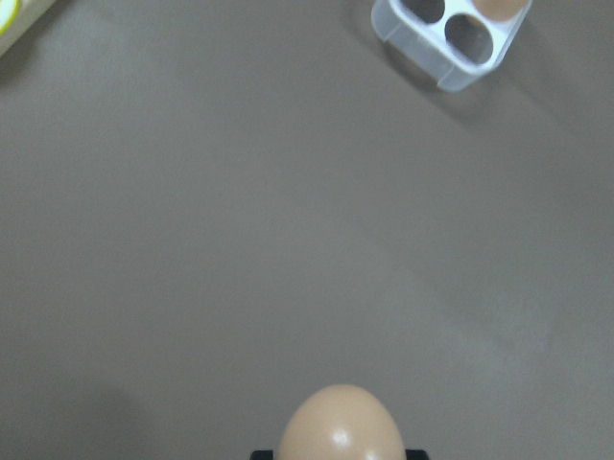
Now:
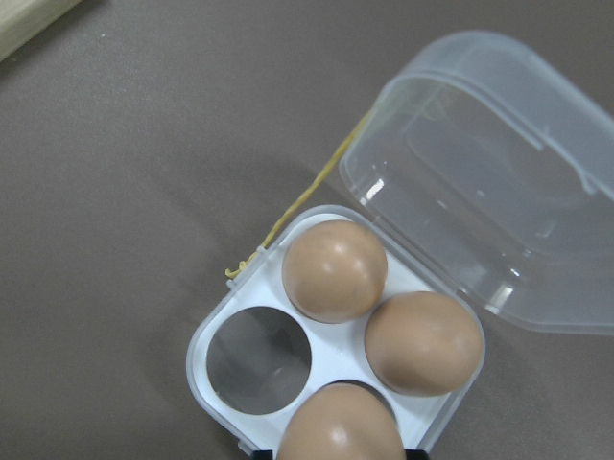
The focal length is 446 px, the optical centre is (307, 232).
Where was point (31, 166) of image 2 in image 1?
out of view
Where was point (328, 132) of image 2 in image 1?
out of view
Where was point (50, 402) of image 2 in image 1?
[297, 45]
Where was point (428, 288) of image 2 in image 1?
out of view
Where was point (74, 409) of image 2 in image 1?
[311, 49]
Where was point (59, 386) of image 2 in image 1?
[300, 37]
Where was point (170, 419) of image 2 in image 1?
[362, 56]
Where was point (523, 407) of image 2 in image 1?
[543, 62]
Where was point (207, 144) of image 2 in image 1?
out of view
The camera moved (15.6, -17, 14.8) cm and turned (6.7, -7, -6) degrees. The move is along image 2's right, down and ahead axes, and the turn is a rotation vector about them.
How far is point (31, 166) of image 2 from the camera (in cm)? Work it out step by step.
In image 1: out of view, so can't triangulate
Estimated depth ≈ 21.3 cm
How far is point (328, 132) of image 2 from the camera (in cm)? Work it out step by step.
In image 1: out of view, so can't triangulate
Estimated depth ≈ 24.6 cm
